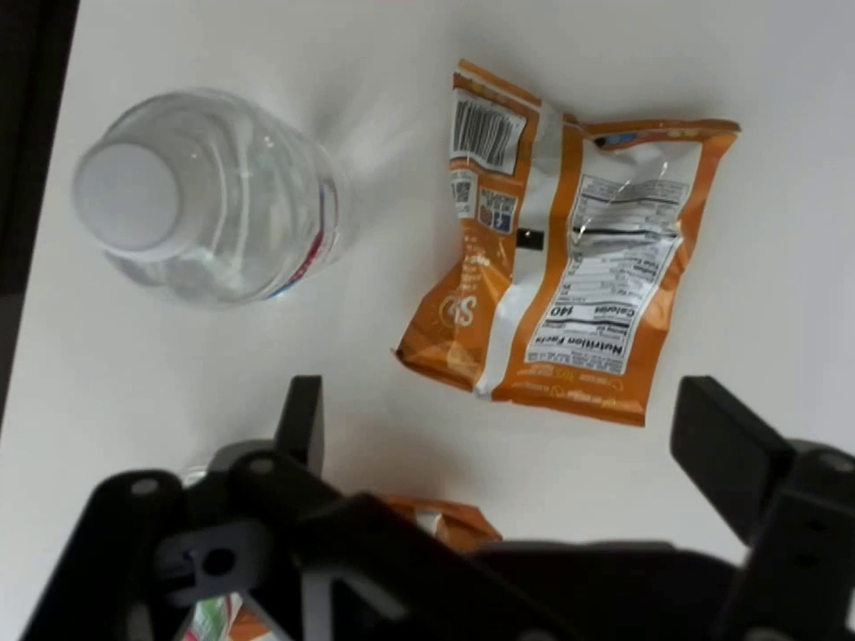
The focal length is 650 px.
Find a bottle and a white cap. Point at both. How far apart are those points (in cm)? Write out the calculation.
Bottle: at (214, 194), depth ≈ 14.7 cm
White cap: at (126, 190), depth ≈ 13.6 cm
Gap across the image ≈ 1.6 cm
Depth gap = 14.7 - 13.6 = 1.1 cm
Straight-line distance = √(gap across the image² + depth gap²) = √(1.6² + 1.1²) = 1.9 cm
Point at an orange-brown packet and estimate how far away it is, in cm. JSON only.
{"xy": [451, 519], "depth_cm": 32.6}
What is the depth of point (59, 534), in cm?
38.2
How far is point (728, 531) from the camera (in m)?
0.347
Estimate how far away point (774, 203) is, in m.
0.314
